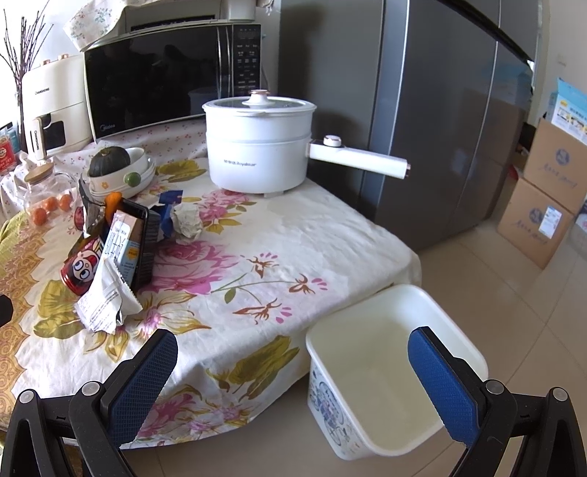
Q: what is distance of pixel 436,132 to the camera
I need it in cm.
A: 56.3 centimeters
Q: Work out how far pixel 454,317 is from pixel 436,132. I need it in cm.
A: 52.5 centimeters
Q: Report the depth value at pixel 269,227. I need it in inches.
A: 17.7 inches
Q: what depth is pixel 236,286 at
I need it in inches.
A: 13.2 inches
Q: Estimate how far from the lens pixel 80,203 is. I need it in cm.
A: 48.0 centimeters
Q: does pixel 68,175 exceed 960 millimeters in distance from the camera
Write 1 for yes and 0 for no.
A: 0
